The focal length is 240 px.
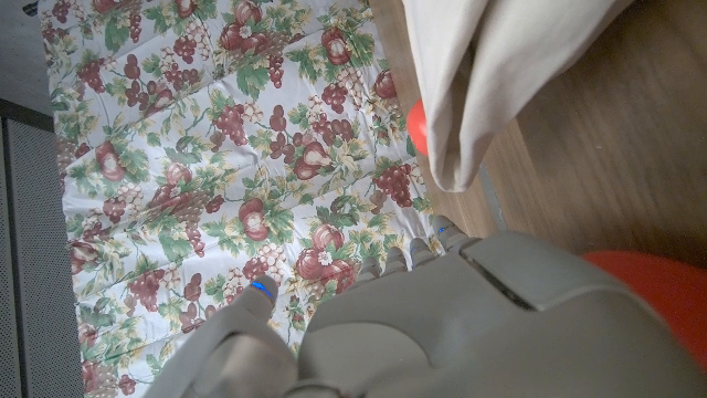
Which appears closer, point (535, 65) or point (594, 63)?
point (535, 65)

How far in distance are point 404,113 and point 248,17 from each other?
18.60 inches

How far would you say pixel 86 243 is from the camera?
592 millimetres

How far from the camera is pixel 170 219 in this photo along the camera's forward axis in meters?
0.559

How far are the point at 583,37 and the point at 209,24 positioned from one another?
2.641 ft

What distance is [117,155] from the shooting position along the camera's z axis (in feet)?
1.981

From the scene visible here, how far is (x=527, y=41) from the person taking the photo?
0.070 m

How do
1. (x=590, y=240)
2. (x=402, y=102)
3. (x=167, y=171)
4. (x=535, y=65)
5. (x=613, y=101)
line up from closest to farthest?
(x=535, y=65) < (x=613, y=101) < (x=590, y=240) < (x=402, y=102) < (x=167, y=171)

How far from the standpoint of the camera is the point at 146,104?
2.075 feet

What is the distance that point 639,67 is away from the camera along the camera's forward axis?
0.091 m

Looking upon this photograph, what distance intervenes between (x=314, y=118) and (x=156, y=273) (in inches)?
19.46

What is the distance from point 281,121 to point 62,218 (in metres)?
0.588

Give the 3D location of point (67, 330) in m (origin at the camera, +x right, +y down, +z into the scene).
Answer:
(-0.706, 0.269, 0.605)

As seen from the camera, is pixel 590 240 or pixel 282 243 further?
pixel 282 243

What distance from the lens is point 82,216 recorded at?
2.017 ft

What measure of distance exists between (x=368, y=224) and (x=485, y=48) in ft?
1.417

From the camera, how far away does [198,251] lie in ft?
1.839

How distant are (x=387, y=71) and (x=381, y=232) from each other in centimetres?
33.5

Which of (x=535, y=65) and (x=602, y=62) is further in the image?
(x=602, y=62)

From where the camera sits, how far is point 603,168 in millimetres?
115

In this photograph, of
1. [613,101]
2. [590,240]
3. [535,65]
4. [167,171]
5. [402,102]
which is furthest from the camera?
[167,171]

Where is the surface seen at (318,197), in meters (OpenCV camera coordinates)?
(-0.077, -0.027, 0.522)

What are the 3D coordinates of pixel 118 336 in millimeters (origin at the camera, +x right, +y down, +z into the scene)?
(-534, 260, 555)
